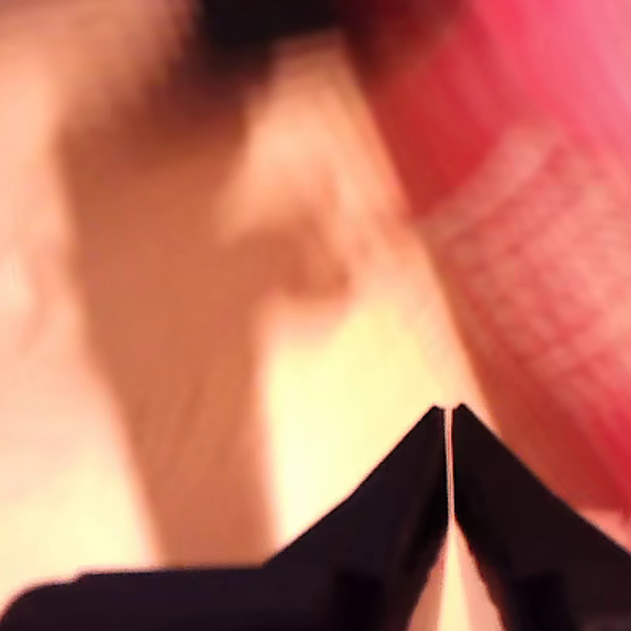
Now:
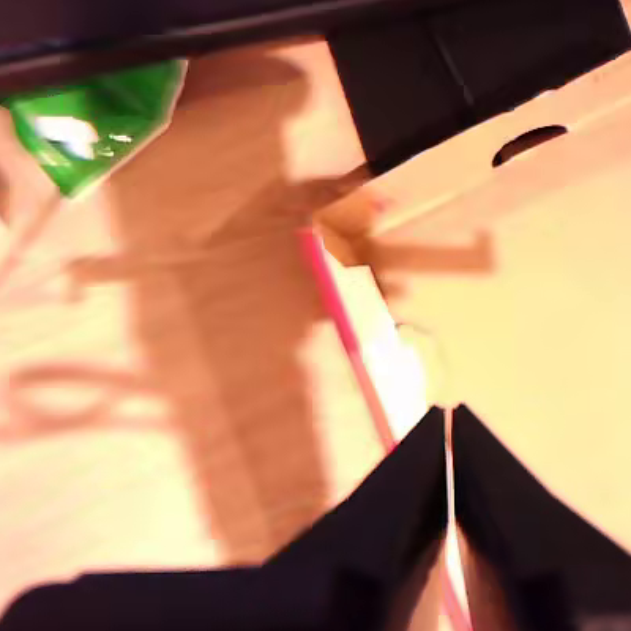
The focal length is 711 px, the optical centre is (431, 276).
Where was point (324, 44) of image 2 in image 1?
out of view
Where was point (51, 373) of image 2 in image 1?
out of view
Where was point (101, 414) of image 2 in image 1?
out of view
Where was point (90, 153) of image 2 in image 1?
out of view
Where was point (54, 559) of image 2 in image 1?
out of view
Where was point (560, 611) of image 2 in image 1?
on the gripper
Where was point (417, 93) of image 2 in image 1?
out of view
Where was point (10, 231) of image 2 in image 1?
out of view
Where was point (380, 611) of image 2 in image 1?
on the gripper
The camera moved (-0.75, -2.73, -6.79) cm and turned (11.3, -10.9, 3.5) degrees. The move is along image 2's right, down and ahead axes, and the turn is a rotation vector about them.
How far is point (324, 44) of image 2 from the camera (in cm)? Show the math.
In image 1: out of view, so can't triangulate
Depth ≈ 41.1 cm
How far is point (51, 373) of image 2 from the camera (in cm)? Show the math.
In image 1: out of view, so can't triangulate
Depth ≈ 35.1 cm
